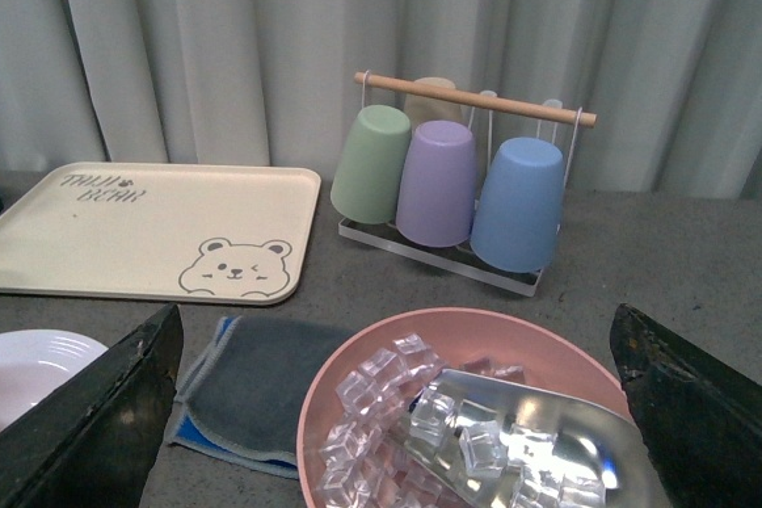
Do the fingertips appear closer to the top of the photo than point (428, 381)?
Yes
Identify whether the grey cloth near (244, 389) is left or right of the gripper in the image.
Left
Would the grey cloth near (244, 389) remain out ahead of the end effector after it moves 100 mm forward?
Yes
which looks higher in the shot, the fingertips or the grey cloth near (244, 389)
The fingertips
